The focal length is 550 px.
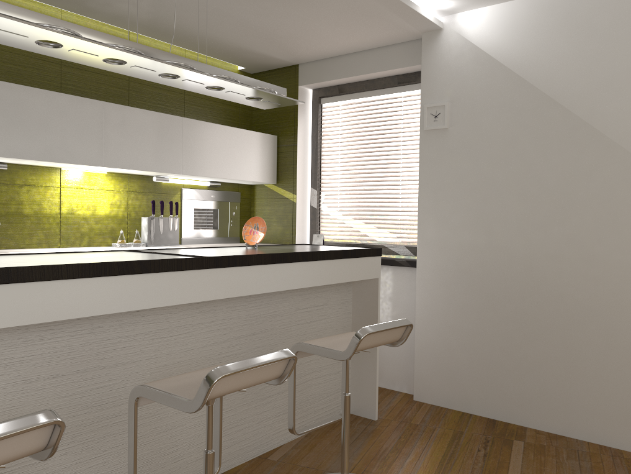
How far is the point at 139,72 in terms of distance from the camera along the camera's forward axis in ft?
8.51

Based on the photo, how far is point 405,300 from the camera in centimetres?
420

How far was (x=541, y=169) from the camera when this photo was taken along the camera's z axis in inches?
136

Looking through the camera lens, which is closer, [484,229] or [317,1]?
[317,1]

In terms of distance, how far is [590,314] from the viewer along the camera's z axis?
330 centimetres

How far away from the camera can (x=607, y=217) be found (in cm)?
324

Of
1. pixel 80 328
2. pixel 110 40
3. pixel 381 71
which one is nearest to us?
pixel 80 328

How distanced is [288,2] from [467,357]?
2.62 metres

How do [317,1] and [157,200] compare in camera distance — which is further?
[157,200]

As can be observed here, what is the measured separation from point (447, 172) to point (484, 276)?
30.0 inches

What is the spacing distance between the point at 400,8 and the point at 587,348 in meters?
2.41

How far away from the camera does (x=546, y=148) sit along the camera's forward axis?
345 cm

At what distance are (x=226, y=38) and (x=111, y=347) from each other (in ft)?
8.85

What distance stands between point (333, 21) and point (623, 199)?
216cm

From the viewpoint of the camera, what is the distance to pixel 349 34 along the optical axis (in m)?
4.02

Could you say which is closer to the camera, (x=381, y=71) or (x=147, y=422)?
(x=147, y=422)

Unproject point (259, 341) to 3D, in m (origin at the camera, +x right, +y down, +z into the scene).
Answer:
(-0.31, 0.57, 3.01)

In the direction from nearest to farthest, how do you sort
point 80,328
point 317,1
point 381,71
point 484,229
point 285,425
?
point 80,328 → point 285,425 → point 317,1 → point 484,229 → point 381,71

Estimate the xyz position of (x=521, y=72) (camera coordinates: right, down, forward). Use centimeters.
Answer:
(133, -105, 354)

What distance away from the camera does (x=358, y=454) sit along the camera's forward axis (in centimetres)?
308

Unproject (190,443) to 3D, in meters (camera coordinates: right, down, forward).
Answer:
(-0.60, 1.00, 2.66)

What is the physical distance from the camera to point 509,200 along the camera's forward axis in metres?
3.59

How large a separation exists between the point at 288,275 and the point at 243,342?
0.43 metres
